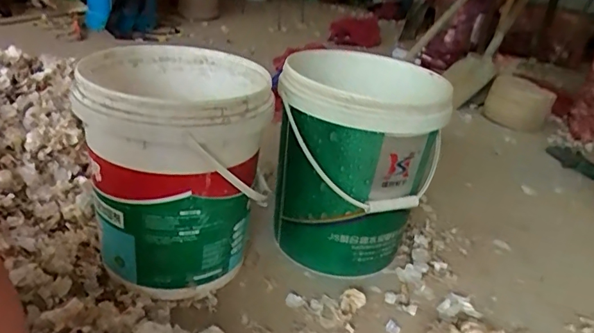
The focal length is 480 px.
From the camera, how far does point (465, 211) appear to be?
51.28 inches

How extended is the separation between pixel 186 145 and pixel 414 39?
2.01 meters

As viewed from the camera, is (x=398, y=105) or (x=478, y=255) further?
(x=478, y=255)

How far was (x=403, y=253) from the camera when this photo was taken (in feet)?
3.17

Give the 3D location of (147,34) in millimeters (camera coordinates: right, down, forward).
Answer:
(-675, -597, 2184)

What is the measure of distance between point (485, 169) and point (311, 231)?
646 millimetres

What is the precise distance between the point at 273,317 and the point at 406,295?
9.46 inches

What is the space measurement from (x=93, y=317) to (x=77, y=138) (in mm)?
529

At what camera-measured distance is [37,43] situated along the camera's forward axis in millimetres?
2200

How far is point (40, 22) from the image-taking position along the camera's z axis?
7.342ft

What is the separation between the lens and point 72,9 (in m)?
2.30

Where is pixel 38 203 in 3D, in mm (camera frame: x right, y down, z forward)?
(-489, 71, 916)

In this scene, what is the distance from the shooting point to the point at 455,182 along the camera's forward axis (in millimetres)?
1305

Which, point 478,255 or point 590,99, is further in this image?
point 590,99

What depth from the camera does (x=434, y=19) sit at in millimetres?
2168

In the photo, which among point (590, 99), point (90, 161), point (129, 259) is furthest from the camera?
point (590, 99)

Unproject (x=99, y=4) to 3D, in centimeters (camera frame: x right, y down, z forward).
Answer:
(-86.8, -71.0, 212.6)

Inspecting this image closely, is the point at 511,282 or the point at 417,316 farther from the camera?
the point at 511,282

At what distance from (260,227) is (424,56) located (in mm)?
1551

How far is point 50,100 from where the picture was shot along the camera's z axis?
44.65 inches

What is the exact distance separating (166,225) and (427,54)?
1.80 metres

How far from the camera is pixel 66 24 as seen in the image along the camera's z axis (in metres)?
2.24

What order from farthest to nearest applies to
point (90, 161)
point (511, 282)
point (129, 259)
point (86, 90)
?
point (90, 161) > point (511, 282) > point (129, 259) > point (86, 90)
